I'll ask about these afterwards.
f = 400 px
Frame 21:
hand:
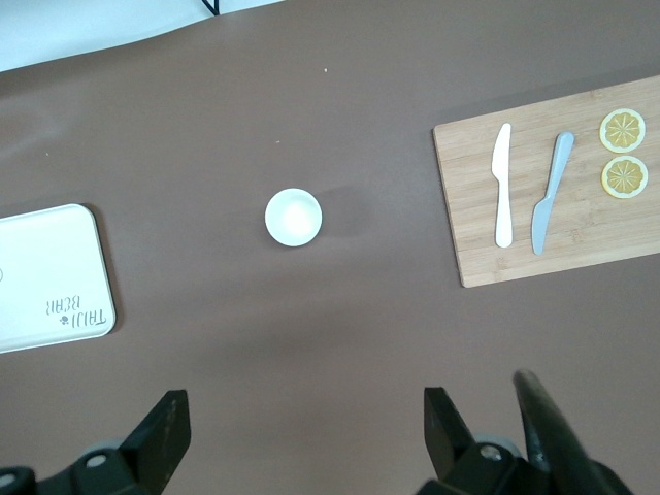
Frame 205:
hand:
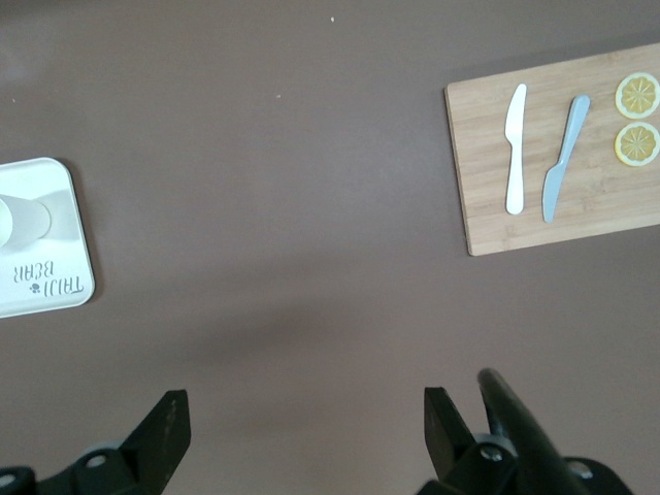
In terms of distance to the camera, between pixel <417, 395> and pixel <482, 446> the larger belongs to pixel <417, 395>.
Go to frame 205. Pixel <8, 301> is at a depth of 0.602 m.
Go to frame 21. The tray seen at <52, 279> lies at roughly 0.658 m from the camera.
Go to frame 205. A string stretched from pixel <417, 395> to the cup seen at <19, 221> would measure 0.616 m.
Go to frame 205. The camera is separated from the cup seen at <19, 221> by 0.540 m.
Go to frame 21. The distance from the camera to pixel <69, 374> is 0.671 m.
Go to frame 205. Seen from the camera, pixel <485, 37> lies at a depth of 0.540 m.
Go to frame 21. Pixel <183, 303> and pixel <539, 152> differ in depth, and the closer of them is pixel <539, 152>.
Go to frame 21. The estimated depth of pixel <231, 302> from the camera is 0.632 m.
